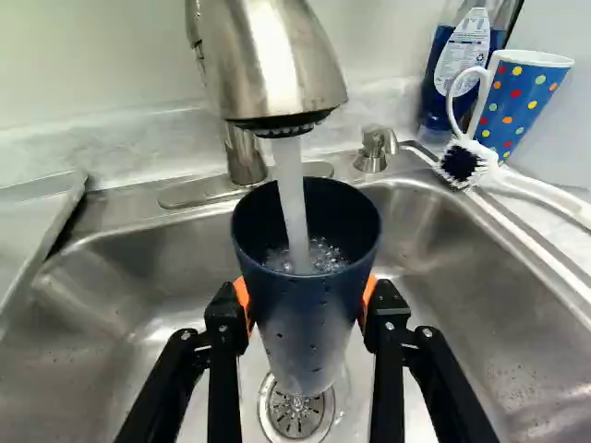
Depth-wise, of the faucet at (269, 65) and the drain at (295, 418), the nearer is the faucet.
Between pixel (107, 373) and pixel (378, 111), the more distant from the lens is pixel (378, 111).
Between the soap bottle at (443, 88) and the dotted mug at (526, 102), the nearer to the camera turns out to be the dotted mug.
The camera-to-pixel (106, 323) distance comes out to 0.311m.
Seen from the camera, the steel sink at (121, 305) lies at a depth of 0.325m.
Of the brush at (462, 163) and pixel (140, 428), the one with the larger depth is the brush at (462, 163).
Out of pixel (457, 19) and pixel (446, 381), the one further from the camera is pixel (457, 19).
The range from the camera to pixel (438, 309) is 0.363m.
